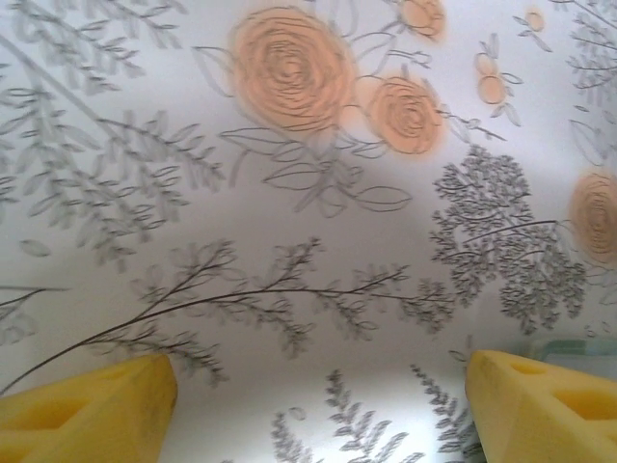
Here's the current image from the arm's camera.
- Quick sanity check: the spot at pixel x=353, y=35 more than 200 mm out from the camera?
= No.
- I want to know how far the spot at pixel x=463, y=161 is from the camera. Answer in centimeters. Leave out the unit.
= 13.6
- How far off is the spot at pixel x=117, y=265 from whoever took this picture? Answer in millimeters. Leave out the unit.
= 93
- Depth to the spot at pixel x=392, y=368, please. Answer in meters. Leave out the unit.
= 0.120
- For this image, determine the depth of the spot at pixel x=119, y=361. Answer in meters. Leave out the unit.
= 0.092
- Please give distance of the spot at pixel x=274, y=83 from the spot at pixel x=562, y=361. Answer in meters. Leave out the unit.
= 0.147
